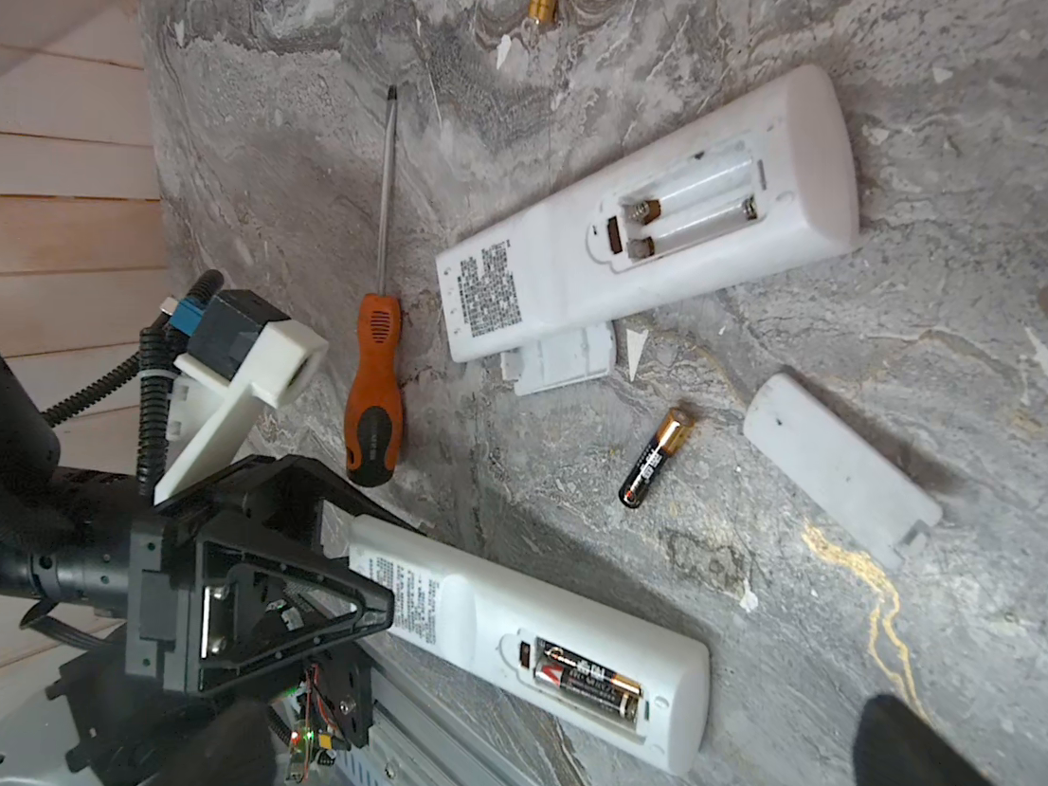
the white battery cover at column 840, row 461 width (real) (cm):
2.4
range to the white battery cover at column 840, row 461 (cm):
19.0
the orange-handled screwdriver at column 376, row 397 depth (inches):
13.5
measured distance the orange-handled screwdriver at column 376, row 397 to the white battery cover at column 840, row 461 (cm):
23.9
